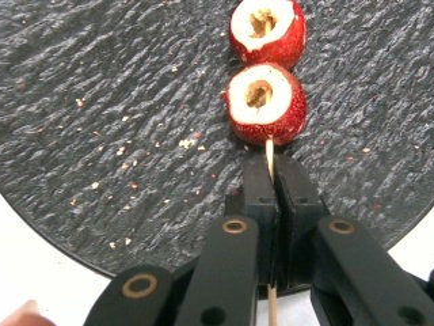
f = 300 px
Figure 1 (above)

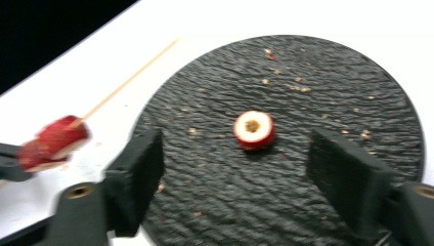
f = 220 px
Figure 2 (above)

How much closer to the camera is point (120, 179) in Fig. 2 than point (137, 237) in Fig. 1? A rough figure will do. 0.04 m
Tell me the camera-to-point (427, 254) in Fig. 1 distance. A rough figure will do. 0.12 m
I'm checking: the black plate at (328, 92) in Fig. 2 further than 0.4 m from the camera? No
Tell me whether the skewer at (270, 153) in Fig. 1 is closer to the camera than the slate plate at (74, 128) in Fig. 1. Yes
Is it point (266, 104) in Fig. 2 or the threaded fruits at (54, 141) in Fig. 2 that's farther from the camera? Point (266, 104) in Fig. 2
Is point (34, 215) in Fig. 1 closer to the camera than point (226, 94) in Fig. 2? Yes
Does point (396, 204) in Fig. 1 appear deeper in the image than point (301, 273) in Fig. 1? Yes
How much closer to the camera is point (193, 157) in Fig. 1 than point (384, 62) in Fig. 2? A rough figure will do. 0.07 m
